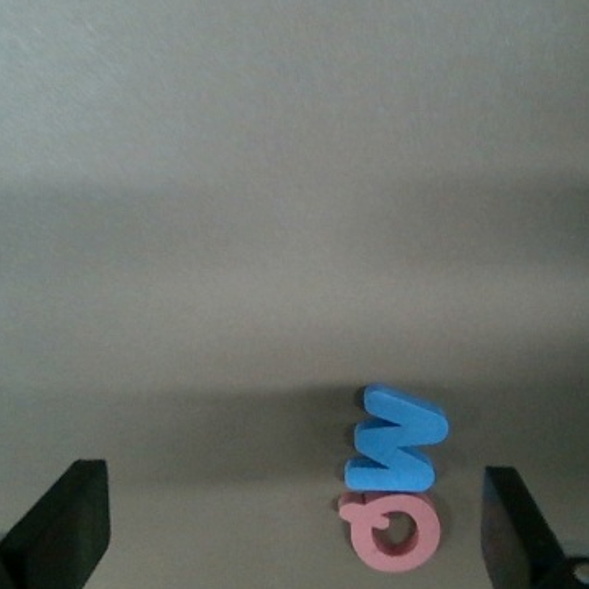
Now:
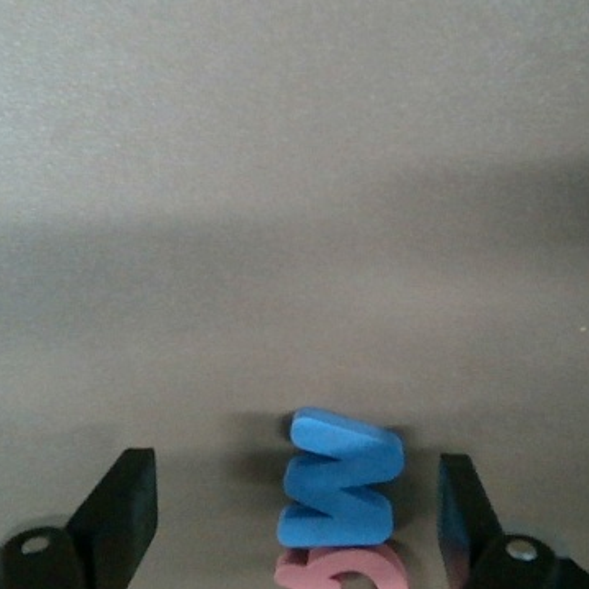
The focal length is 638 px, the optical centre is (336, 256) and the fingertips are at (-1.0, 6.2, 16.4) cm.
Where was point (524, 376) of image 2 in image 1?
[542, 371]
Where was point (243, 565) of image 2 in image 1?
[298, 491]
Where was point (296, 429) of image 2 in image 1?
[369, 399]
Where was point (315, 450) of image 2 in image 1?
[383, 416]
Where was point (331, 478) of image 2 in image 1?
[392, 439]
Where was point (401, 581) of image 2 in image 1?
[435, 520]
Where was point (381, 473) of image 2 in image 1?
[430, 438]
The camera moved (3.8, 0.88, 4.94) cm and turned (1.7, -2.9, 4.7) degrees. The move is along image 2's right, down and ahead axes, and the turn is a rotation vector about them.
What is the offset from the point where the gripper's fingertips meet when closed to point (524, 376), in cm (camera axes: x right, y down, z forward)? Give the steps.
In image 1: (542, 371)
Lens distortion: small
Without the rotation = (542, 371) rotated by (-1.7, 2.9, -4.7) degrees = (589, 374)
Shift in x = 589 − 524 = 65 px
Pixels from centre = 589 − 336 = 253 px
Depth = (focal length × move right − pixels from centre × move ahead) / shift = (638 × 3.8 − 253 × 4.94) / 65 = (2424.4 − 1249.82) / 65 = 1174.58 / 65 = 18.1 cm
Right of the camera = (x − centre x) × depth / focal length = (524 − 336) × 18.1 / 638 = 5.3 cm
Down from the camera = (y − centre y) × depth / focal length = (376 − 256) × 18.1 / 638 = 3.4 cm
From the fingertips = (right, down, depth) − fingertips = (5.3, 3.4, 18.1) − (-1.0, 6.2, 16.4) = (6.3, -2.8, 1.7) cm
Is that point where the fingertips would close? no
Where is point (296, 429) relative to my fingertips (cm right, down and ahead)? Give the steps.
In image 1: (369, 399)
Lens distortion: small
Without the rotation = (369, 399) rotated by (-1.7, 2.9, -4.7) degrees = (414, 415)
Shift in x = 414 − 296 = 118 px
Pixels from centre = 414 − 336 = 78 px
Depth = (focal length × move right − pixels from centre × move ahead) / shift = (638 × 3.8 − 78 × 4.94) / 118 = (2424.4 − 385.32) / 118 = 2039.08 / 118 = 17.3 cm
Right of the camera = (x − centre x) × depth / focal length = (296 − 336) × 17.3 / 638 = -1.1 cm
Down from the camera = (y − centre y) × depth / focal length = (429 − 256) × 17.3 / 638 = 4.7 cm
From the fingertips = (right, down, depth) − fingertips = (-1.1, 4.7, 17.3) − (-1.0, 6.2, 16.4) = (-0.1, -1.5, 0.9) cm
Is that point where the fingertips would close? maybe
